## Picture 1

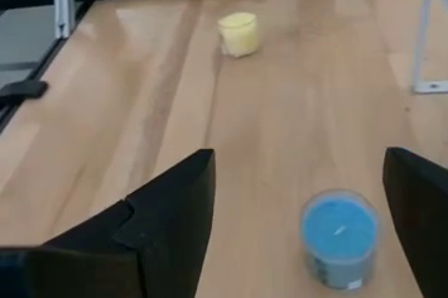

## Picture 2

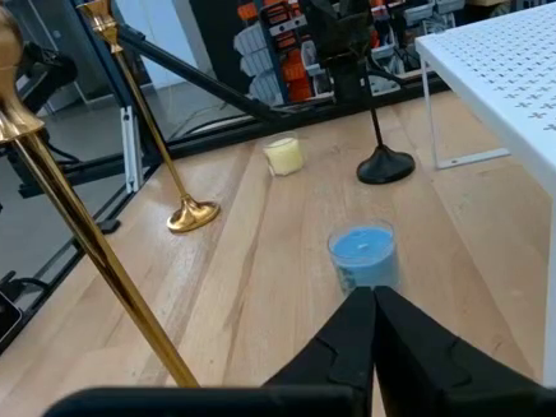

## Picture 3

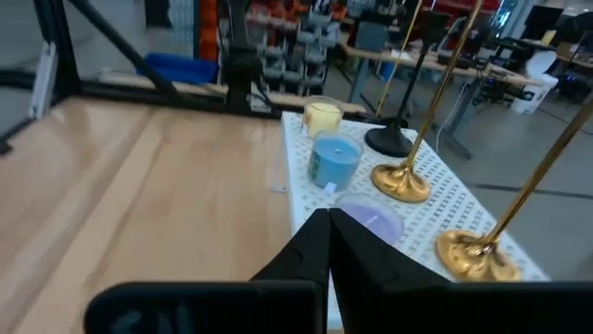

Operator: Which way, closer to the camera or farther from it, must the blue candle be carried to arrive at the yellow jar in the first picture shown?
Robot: farther
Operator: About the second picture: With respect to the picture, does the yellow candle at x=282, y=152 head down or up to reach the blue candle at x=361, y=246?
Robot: down
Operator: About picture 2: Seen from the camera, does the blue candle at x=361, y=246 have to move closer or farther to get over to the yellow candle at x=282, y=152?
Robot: farther
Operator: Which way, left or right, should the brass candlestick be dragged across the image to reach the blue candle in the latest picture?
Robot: left
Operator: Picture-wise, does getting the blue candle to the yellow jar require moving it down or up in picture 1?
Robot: up
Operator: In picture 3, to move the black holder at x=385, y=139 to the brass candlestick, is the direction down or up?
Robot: down
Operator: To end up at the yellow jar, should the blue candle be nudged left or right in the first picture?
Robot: left
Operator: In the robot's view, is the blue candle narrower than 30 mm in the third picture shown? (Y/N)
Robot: N
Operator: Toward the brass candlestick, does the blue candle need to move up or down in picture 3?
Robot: down
